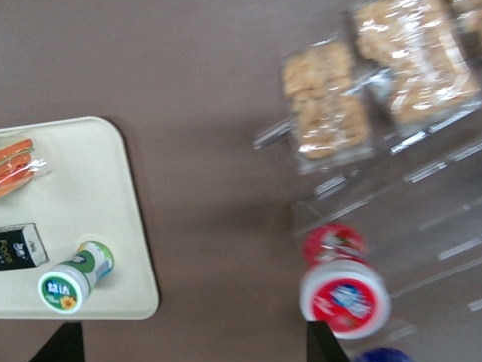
distance gripper fingertips→the tray at column 114, row 213?
a. 24 cm
b. 34 cm
b. 34 cm
The gum at column 75, row 276: still ahead of the fingertips after they advance 10 cm in the direction they face?
a. No
b. Yes
b. Yes
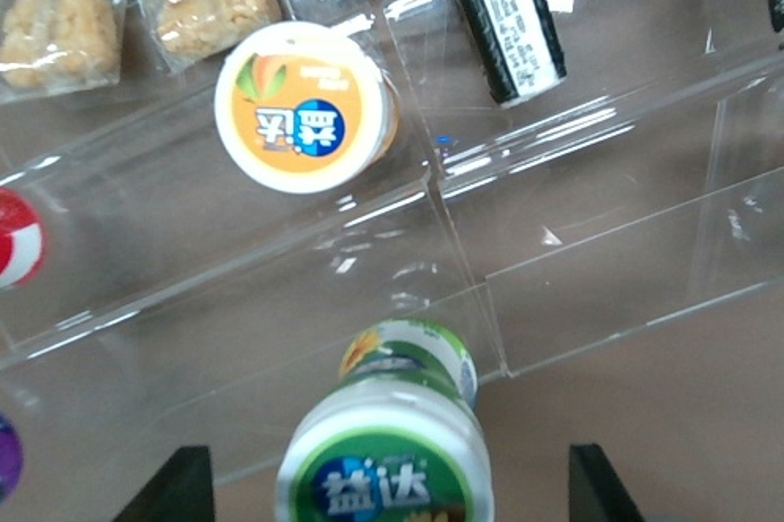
distance gripper fingertips→the green gum at column 384, row 481 (centimeters)? Roughly is fine.
1 cm
